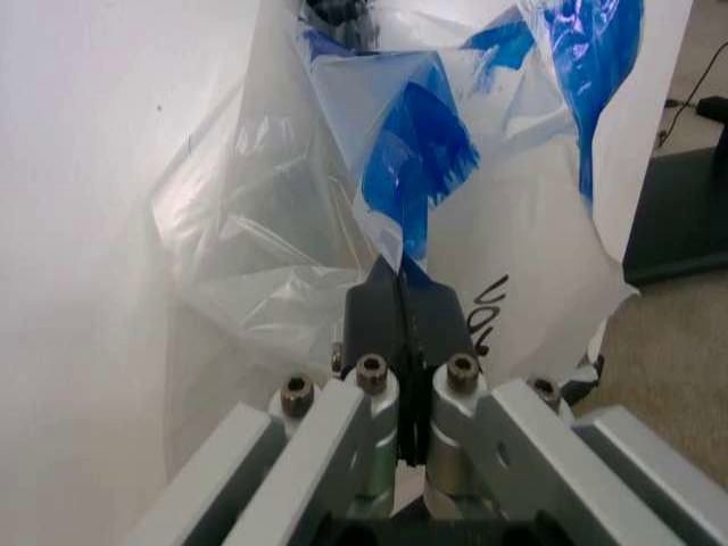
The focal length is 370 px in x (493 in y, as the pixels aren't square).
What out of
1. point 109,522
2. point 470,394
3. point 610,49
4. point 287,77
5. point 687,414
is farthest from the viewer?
point 687,414

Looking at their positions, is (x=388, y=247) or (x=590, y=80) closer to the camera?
(x=388, y=247)

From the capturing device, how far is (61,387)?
0.280 meters

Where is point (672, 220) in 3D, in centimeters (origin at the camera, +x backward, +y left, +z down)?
(-100.1, -85.7, -11.4)

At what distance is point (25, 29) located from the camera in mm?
204

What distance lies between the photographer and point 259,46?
0.840 feet

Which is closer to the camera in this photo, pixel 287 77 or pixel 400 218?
pixel 400 218

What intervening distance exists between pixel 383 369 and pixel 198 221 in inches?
8.52

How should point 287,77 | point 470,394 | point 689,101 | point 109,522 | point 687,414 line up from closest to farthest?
point 470,394 → point 287,77 → point 109,522 → point 687,414 → point 689,101

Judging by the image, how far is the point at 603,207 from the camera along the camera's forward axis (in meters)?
0.546

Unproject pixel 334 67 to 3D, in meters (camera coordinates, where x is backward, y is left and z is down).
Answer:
(-0.162, 0.011, -0.069)

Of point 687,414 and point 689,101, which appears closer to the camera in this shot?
point 687,414

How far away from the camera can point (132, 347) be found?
0.294 metres

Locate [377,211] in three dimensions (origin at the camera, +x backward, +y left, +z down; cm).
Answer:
(-13.4, -0.6, -1.8)

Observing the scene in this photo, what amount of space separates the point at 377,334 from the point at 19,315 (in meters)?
0.278

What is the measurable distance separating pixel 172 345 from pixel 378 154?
9.69 inches

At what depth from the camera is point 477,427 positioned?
83 mm

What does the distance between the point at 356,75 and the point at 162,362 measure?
0.254 meters

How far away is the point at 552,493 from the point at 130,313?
12.01 inches

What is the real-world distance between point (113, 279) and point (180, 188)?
0.249 feet

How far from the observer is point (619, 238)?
0.608m

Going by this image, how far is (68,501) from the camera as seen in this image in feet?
1.036

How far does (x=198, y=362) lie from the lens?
30.6cm
